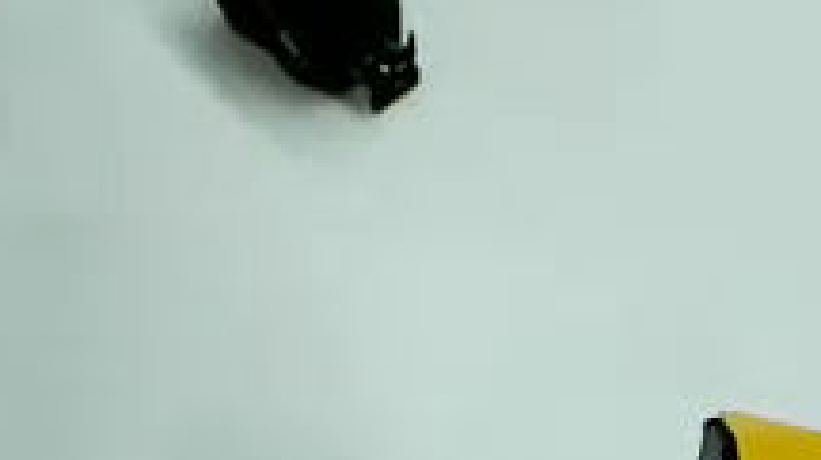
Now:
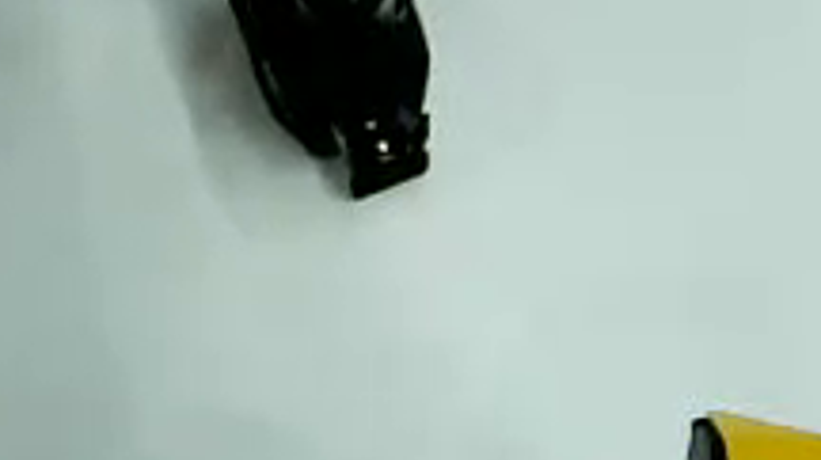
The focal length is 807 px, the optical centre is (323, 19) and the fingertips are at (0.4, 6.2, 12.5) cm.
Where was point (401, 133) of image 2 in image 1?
[394, 55]
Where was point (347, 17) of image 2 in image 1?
out of view
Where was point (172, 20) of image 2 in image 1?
[176, 43]
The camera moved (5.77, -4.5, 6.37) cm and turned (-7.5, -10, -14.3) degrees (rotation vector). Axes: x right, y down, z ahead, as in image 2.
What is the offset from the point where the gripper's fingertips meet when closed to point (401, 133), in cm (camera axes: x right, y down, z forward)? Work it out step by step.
In image 1: (394, 55)
Lens distortion: small
Without the rotation = (394, 55) rotated by (7.5, 10, 14.3) degrees = (540, -16)
Shift in y = -16 - 133 = -149 px
Pixels from centre = -16 - 19 = -35 px
Depth = (focal length * move down - pixels from centre * move ahead) / shift = (807 * (-4.5) - (-35) * 6.37) / (-149) = (-3631.5 - (-222.95)) / (-149) = -3408.55 / (-149) = 22.9 cm
Right of the camera = (x - centre x) * depth / focal length = (401 - 323) * 22.9 / 807 = 2.2 cm
Down from the camera = (y - centre y) * depth / focal length = (133 - 19) * 22.9 / 807 = 3.2 cm
Offset = (right, down, depth) - fingertips = (2.2, 3.2, 22.9) - (0.4, 6.2, 12.5) = (1.8, -3.0, 10.4) cm
Would the fingertips close on that exact spot? no
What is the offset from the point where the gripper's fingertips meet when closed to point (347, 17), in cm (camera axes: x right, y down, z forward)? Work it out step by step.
In image 1: out of view, so can't triangulate
Estimated depth ≈ 22.0 cm
Right of the camera = (x - centre x) * depth / focal length = (347 - 323) * 22.0 / 807 = 0.7 cm
Down from the camera = (y - centre y) * depth / focal length = (17 - 19) * 22.0 / 807 = -0.1 cm
Offset = (right, down, depth) - fingertips = (0.7, -0.1, 22.0) - (0.4, 6.2, 12.5) = (0.3, -6.3, 9.5) cm
Would the fingertips close on that exact spot? no
